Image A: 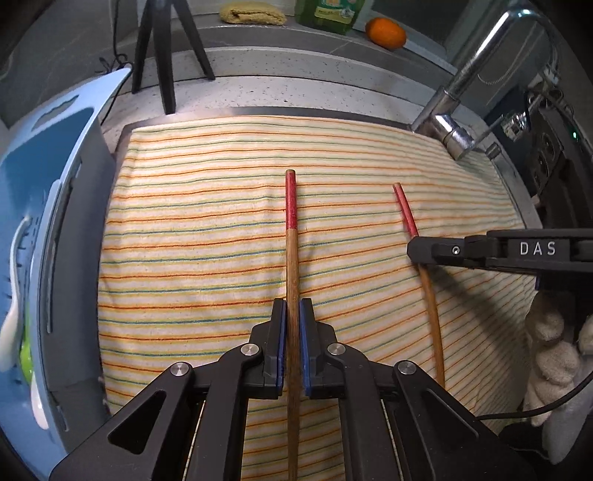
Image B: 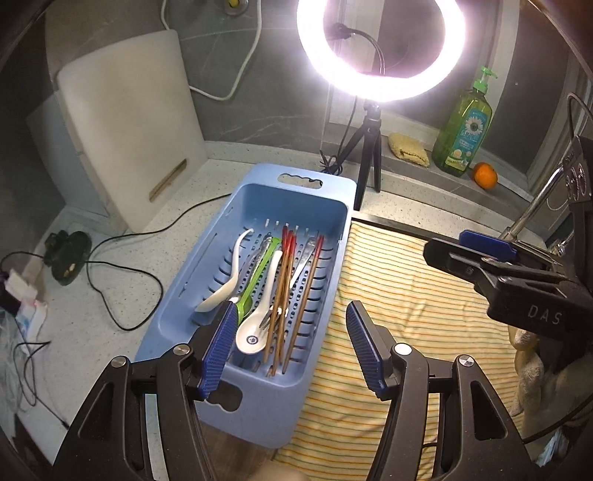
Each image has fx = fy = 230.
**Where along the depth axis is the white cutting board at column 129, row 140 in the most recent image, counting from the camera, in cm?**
Maybe 29.2cm.

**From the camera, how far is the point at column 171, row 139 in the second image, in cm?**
39.1cm, roughly.

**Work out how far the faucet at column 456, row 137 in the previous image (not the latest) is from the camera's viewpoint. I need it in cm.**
I'd say 21.3cm.

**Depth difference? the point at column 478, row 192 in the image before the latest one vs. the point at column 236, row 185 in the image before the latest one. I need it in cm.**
by 7.4cm

